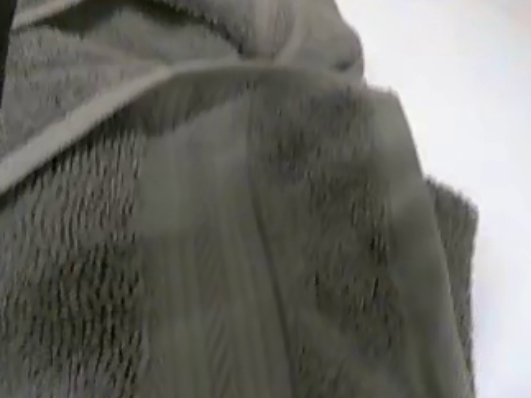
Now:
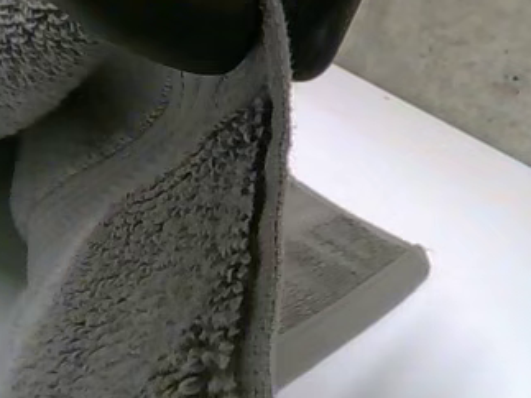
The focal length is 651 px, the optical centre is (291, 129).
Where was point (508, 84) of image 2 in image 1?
out of view
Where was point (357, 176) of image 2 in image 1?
[520, 96]
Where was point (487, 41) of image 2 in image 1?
out of view
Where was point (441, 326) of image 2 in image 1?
out of view
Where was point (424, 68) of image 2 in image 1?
out of view
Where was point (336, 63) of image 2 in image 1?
out of view
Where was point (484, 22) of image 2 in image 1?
out of view
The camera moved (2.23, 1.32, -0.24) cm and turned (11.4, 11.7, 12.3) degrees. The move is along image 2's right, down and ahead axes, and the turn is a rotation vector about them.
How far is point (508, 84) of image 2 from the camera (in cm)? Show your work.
In image 1: out of view, so can't triangulate
Depth ~ 68.5 cm
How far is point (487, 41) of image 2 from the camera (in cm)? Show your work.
In image 1: out of view, so can't triangulate
Depth ~ 68.9 cm
